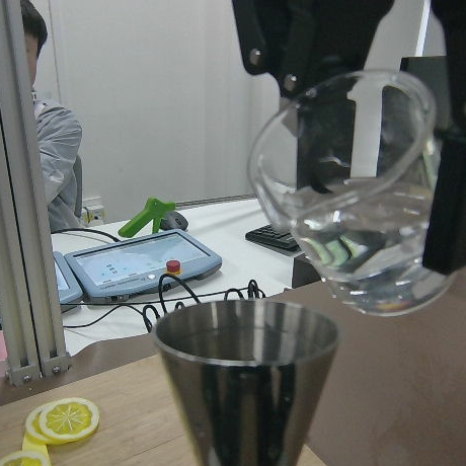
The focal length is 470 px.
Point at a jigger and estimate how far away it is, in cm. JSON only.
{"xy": [265, 402], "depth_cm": 11.9}
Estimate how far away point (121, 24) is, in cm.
238.0
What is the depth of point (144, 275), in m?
0.97
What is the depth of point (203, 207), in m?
1.45
